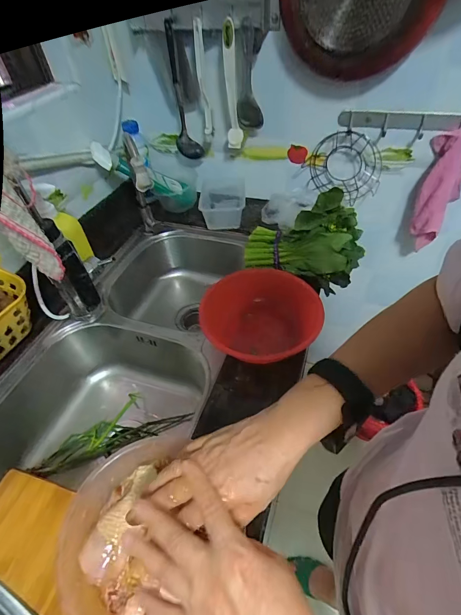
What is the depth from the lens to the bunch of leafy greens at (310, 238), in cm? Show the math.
Edges: (245, 267), (354, 208)
Real size parallel to the image plane ≈ 24.5 cm
Apparent size = √((354 − 245)² + (267 − 208)²) = 124 px
Focal length ≈ 320 px
Distance = focal length × real size ÷ apparent size = 320 × 24.5 ÷ 124 = 63.2 cm
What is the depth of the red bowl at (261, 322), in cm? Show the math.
Edges: (198, 315), (324, 315)
Real size parallel to the image plane ≈ 22.8 cm
Apparent size = 324 − 198 = 126 px
Distance = focal length × real size ÷ apparent size = 320 × 22.8 ÷ 126 = 57.9 cm
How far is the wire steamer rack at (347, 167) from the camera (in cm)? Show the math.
Edges: (302, 166), (382, 166)
Real size parallel to the image plane ≈ 21.8 cm
Apparent size = 382 − 302 = 80 px
Distance = focal length × real size ÷ apparent size = 320 × 21.8 ÷ 80 = 87.2 cm
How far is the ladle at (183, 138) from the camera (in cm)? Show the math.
Edges: (164, 19), (199, 158)
Real size parallel to the image plane ≈ 36.6 cm
Apparent size = √((199 − 164)² + (158 − 19)²) = 143 px
Distance = focal length × real size ÷ apparent size = 320 × 36.6 ÷ 143 = 81.9 cm
